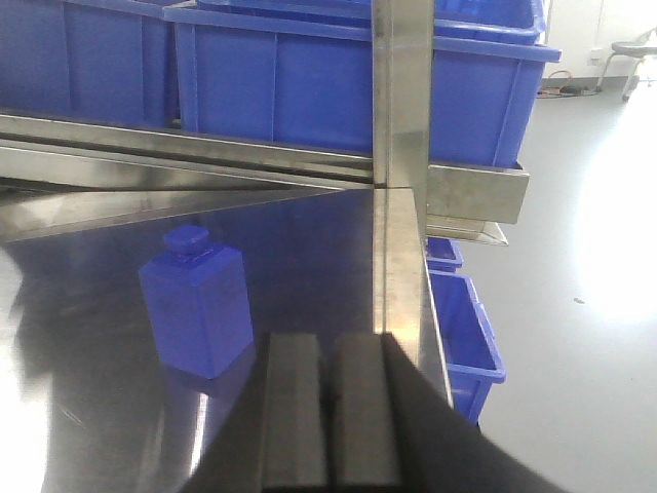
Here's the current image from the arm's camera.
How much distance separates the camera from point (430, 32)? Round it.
About 0.52 m.
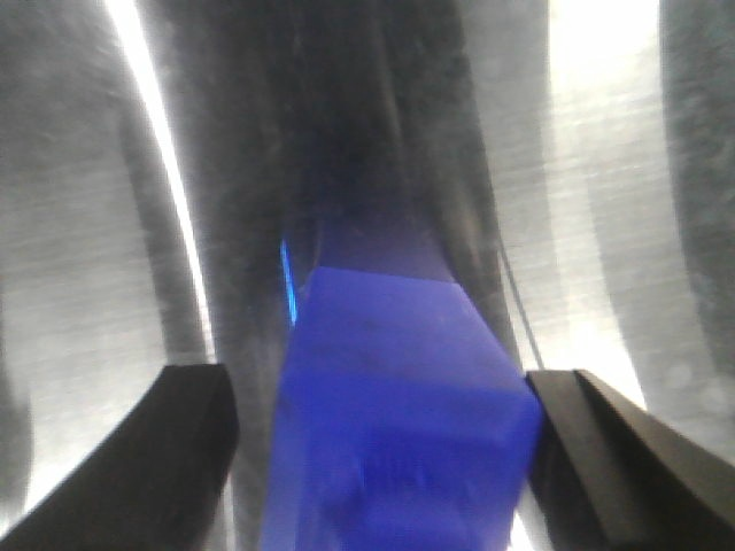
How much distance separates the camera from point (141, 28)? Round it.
About 0.14 m.
